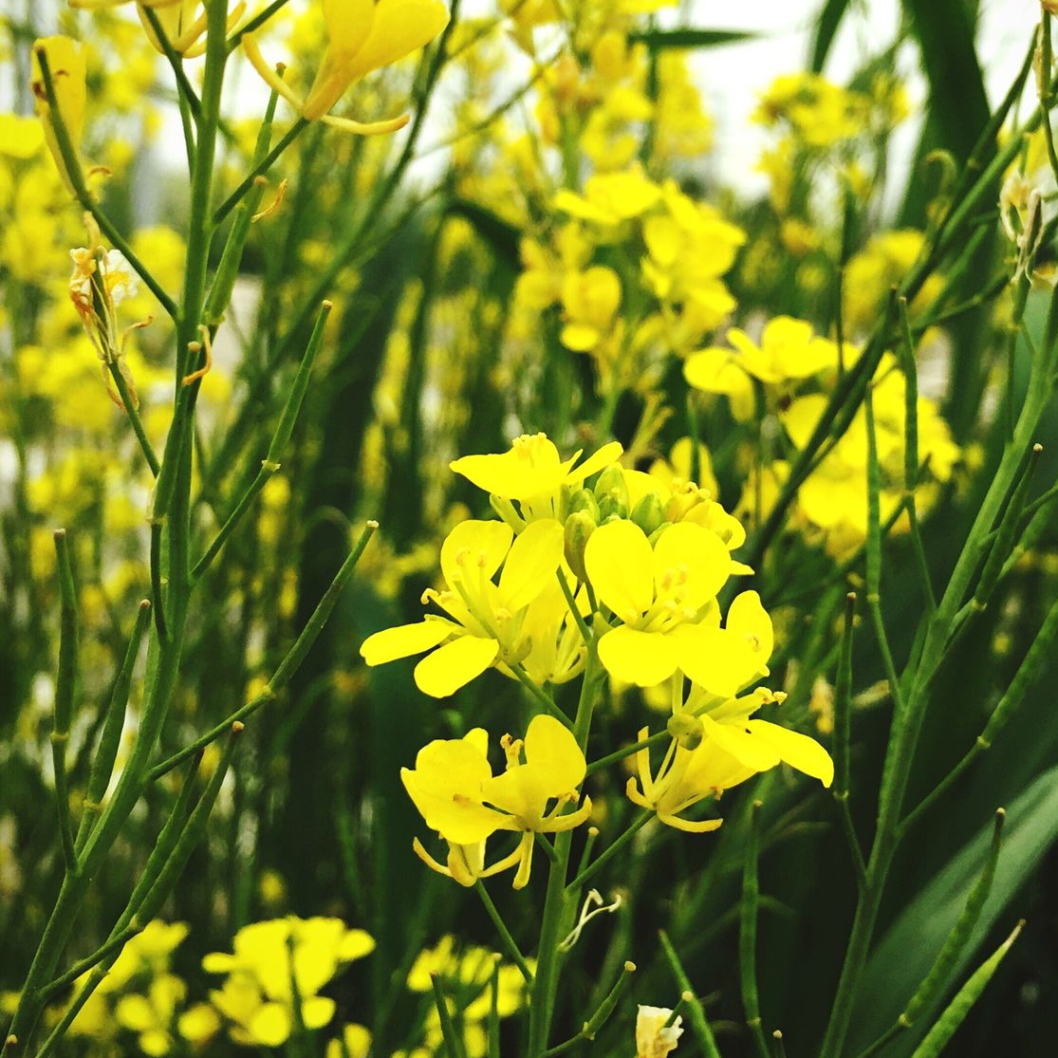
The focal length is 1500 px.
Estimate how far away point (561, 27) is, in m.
0.490
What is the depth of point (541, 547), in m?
0.217
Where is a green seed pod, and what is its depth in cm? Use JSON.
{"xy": [949, 1021], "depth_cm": 22.7}
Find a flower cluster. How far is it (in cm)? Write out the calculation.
Location: (609, 622)
Opposite edges: (515, 884), (651, 473)
Apparent size = sqrt((651 - 515)**2 + (884 - 473)**2) = 433 px
Actual size ~ 6.3 cm
Distance from the camera = focal length * actual size / apparent size = 1500 * 6.3 / 433 = 21.8 cm
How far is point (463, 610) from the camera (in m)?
0.224
